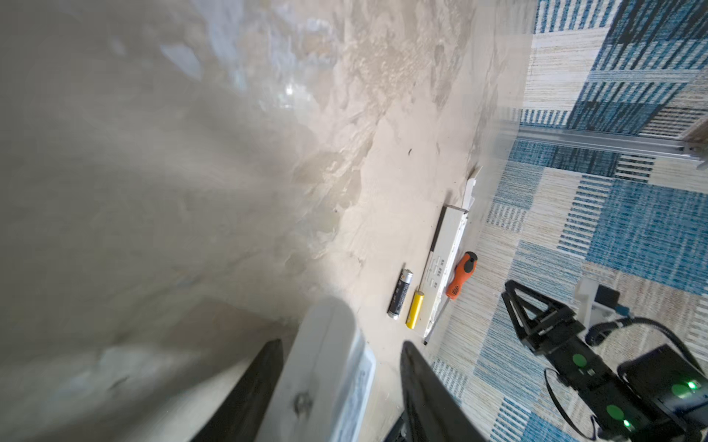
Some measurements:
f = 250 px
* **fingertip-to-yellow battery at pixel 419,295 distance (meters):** 0.217
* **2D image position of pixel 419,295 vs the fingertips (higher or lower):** higher
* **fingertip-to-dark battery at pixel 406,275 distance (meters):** 0.142
